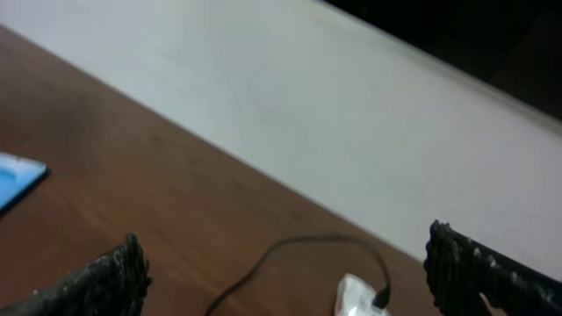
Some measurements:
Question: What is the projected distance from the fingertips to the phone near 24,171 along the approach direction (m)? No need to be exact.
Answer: approx. 0.26 meters

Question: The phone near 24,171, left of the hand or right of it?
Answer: left

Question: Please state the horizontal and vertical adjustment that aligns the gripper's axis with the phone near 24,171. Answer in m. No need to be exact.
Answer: left: 0.35 meters, down: 0.11 meters

